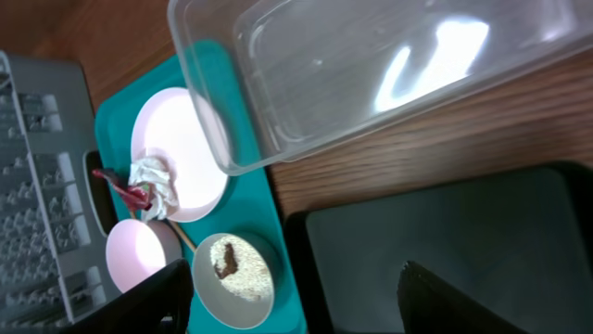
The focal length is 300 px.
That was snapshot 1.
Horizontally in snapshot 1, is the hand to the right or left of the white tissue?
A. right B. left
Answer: A.
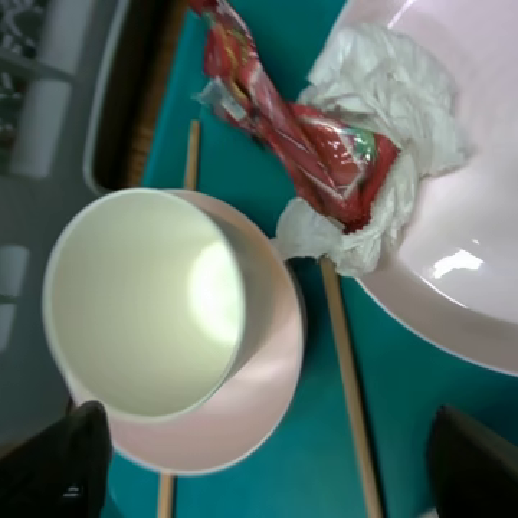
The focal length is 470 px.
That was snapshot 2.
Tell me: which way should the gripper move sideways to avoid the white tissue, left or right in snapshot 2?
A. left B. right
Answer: A.
